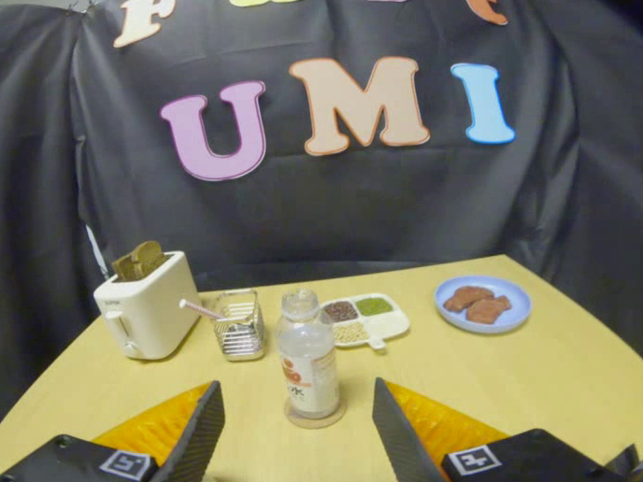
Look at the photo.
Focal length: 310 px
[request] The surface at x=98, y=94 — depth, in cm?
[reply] 68.4 centimetres.
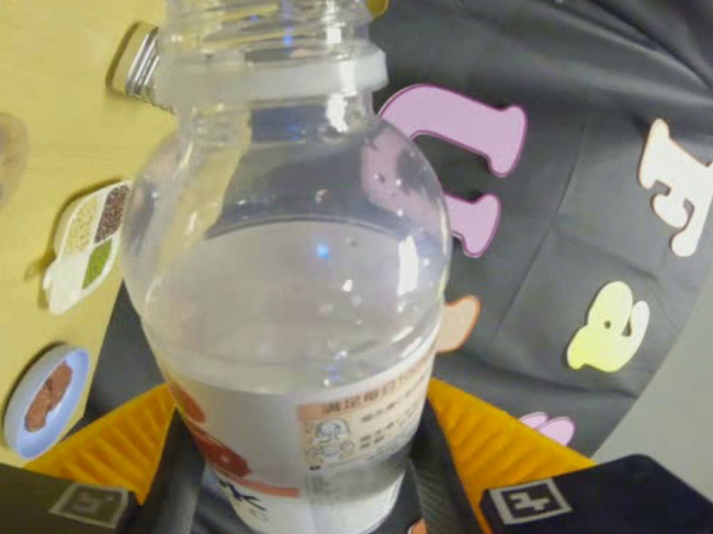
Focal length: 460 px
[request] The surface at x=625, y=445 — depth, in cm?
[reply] 118.2 centimetres.
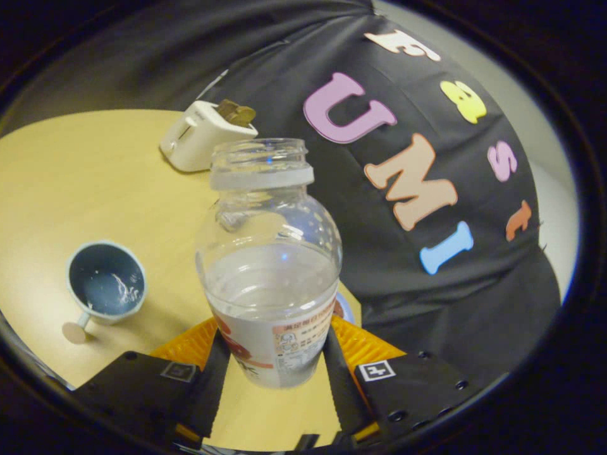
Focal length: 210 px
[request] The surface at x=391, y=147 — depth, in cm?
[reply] 67.2 centimetres.
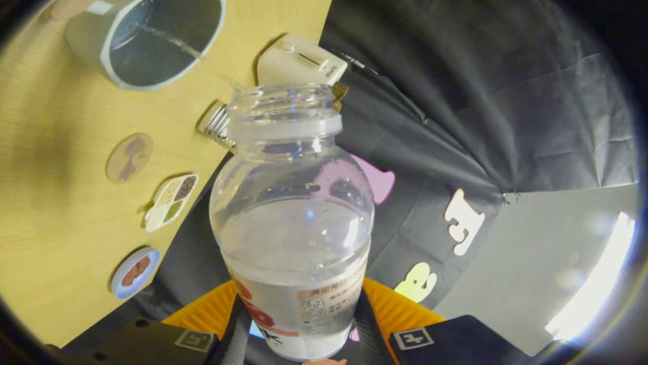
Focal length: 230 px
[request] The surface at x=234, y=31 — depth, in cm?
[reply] 25.6 centimetres.
